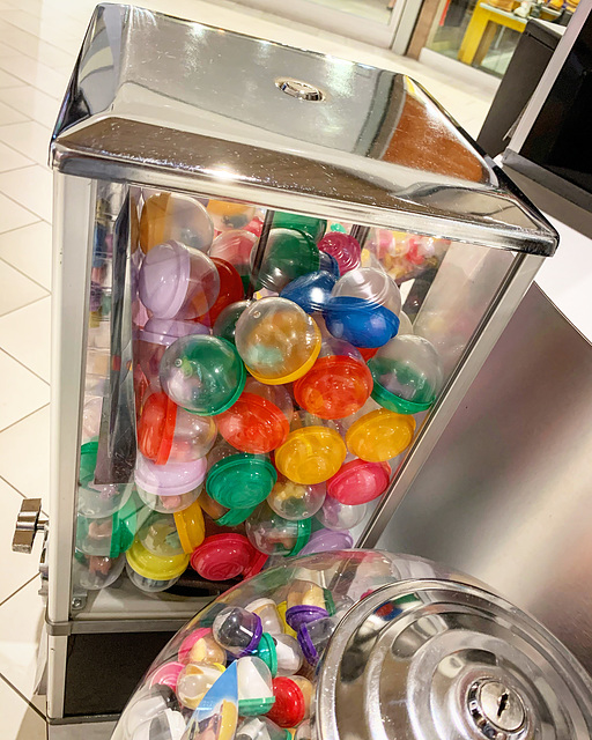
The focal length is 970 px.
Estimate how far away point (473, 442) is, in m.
0.730
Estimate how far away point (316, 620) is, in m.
0.553
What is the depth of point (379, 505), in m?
0.668
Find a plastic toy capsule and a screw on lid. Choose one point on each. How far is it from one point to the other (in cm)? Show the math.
Plastic toy capsule: pixel (276, 340), depth ≈ 56.0 cm
Screw on lid: pixel (334, 387), depth ≈ 58.1 cm
Difference in the image plane ≈ 4.4 cm
Depth difference = 58.1 - 56.0 = 2.1 cm
Distance = sqrt(difference in the image plane^2 + depth difference^2) = sqrt(4.4^2 + 2.1^2) = 4.9 cm
